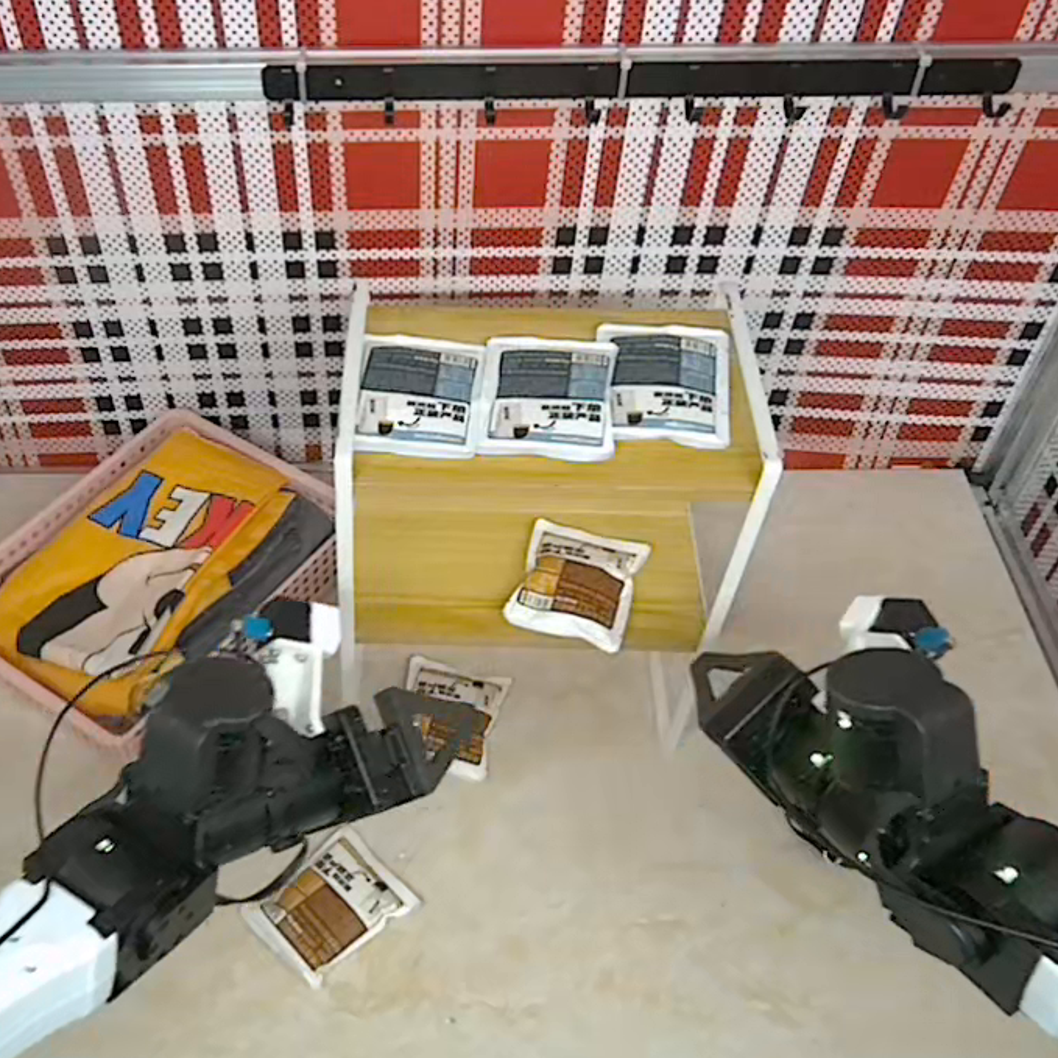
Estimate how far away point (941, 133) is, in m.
0.98
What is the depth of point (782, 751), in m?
0.67
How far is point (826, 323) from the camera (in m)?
1.16
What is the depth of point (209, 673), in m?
0.62
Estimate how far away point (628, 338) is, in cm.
84.5
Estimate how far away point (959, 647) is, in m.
0.68
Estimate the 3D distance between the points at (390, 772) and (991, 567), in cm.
78.0
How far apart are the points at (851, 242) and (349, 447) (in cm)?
60.2
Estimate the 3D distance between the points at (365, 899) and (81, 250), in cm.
65.1
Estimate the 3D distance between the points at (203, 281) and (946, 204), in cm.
69.5
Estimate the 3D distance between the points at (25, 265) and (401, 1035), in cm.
76.6
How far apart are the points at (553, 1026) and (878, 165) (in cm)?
78.7
